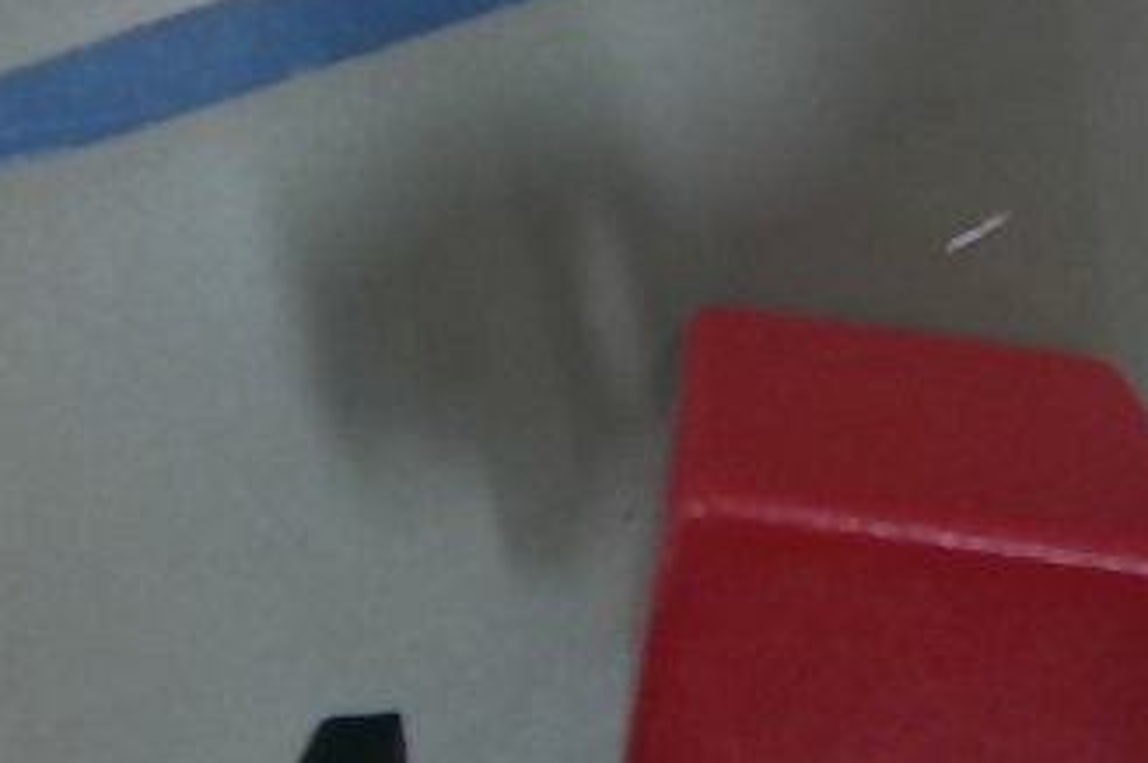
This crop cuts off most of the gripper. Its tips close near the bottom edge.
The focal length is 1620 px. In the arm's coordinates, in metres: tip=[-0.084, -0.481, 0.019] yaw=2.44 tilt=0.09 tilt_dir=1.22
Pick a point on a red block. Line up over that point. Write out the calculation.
Red block: at (918, 680)
Going straight down, the gripper lands at: (891, 742)
Error right in the picture: about 0.001 m
Error up in the picture: about 0.019 m
Picture right, in the arm's axes = (cos(yaw), sin(yaw)) = (cos(2.44), sin(2.44)) = (-0.764, 0.645)
Picture up, in the arm's axes = (-sin(yaw), cos(yaw)) = (-0.645, -0.764)
Move = error right * picture right + error up * picture up = 0.001 * (-0.764, 0.645) + 0.019 * (-0.645, -0.764) = (-0.013, -0.014) m
New position = tip + move = (-0.084, -0.481) + (-0.013, -0.014) = (-0.097, -0.495) m
Length of the move = sqrt((-0.013)^2 + (-0.014)^2) = 0.019 m
Lined up to begin with (within 0.02 m)? 0.019 < 0.02, so yes
